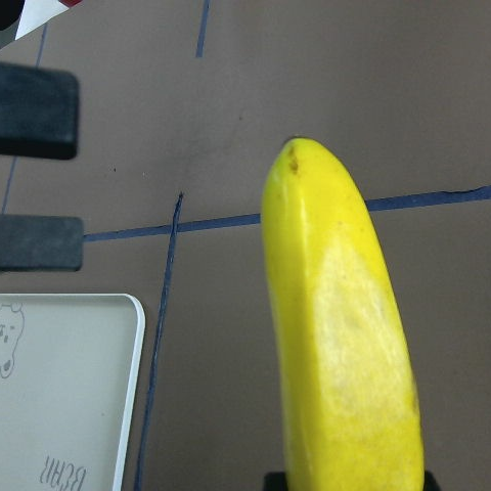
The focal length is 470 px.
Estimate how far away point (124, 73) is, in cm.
63.0
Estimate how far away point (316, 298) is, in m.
0.13
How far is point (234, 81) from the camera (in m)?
0.50
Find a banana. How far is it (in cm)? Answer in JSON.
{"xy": [351, 419], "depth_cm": 11.9}
